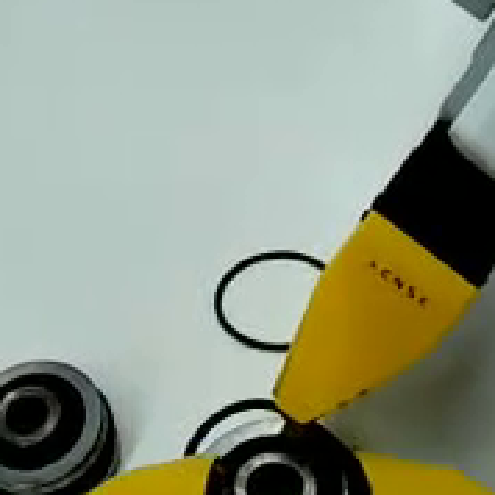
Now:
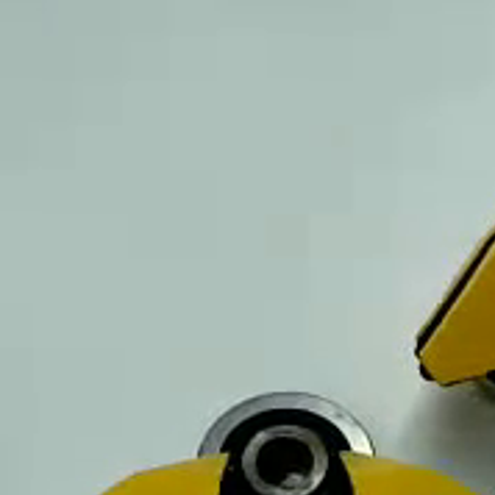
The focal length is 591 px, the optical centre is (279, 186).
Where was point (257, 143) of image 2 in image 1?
[70, 157]
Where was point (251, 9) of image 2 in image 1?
[84, 38]
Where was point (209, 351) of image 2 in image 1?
[15, 333]
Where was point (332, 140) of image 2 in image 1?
[135, 147]
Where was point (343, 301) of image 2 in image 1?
[127, 282]
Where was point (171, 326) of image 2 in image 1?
out of view
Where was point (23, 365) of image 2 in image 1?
out of view
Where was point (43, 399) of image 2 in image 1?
out of view
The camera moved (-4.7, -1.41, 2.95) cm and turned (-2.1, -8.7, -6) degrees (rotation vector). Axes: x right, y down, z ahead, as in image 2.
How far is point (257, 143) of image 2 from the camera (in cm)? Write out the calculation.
Same point in image 1: (70, 157)
Lens distortion: too large to triangulate
Depth ≈ 25.7 cm
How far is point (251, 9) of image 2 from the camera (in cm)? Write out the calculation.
Same point in image 1: (84, 38)
Lens distortion: too large to triangulate
Depth ≈ 37.4 cm
